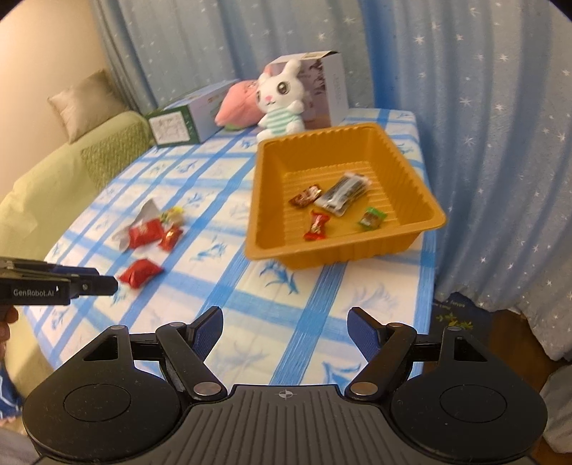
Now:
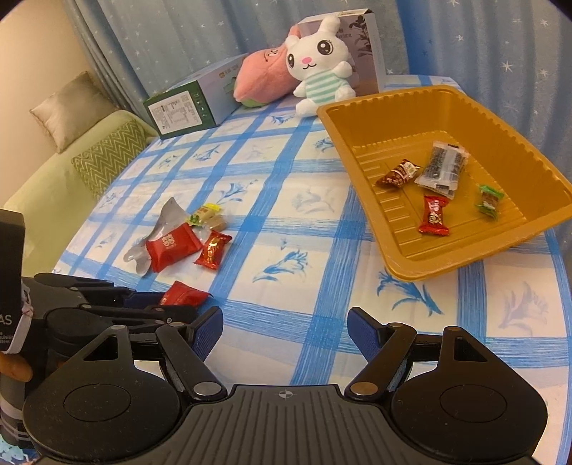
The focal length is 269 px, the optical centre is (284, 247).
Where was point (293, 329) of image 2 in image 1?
[202, 291]
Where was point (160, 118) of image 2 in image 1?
[158, 130]
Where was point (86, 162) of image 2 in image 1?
[93, 155]
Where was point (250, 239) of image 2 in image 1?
[195, 234]
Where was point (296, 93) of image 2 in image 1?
[260, 124]
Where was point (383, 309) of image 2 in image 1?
[259, 286]
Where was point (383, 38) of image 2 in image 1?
[352, 74]
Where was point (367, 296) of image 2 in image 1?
[252, 276]
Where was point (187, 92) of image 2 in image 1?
[179, 112]
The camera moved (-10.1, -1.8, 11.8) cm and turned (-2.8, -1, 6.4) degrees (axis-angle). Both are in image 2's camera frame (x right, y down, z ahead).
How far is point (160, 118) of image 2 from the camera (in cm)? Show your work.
In image 1: (158, 130)
Lens distortion: too large to triangulate
Depth by eye ≈ 58.4 cm
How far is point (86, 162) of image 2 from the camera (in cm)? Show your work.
In image 1: (93, 155)
Lens distortion: too large to triangulate
Depth by eye ≈ 100.3 cm
